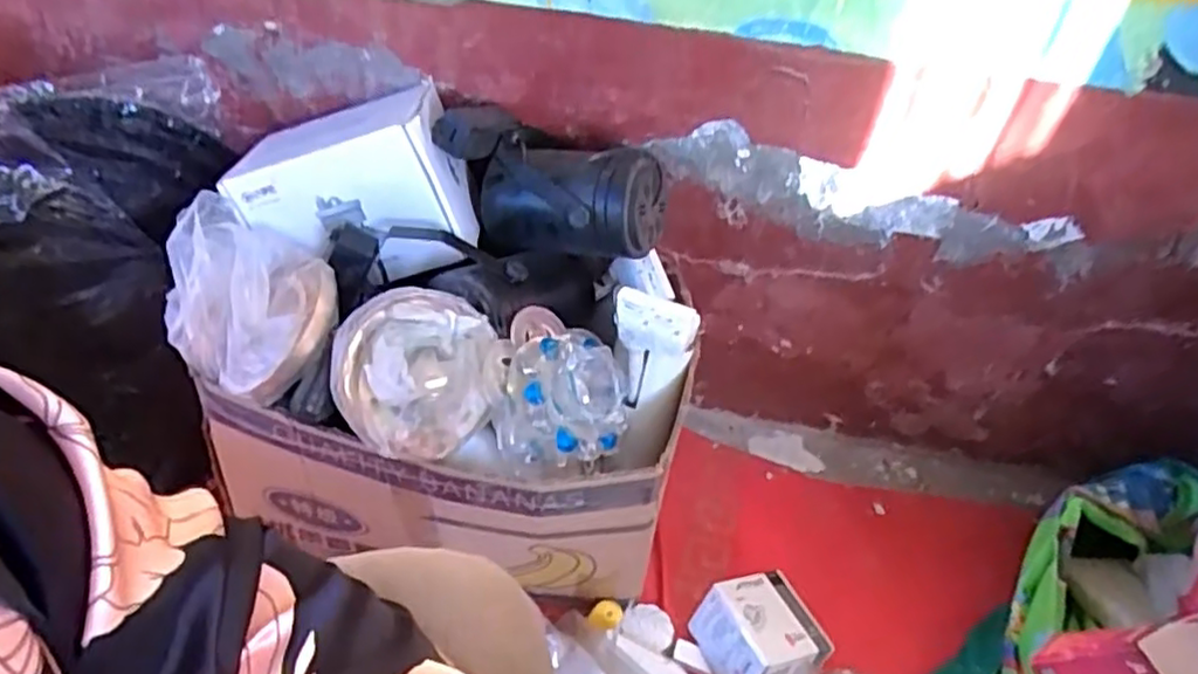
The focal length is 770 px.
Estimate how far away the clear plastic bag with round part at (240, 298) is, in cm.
64.5
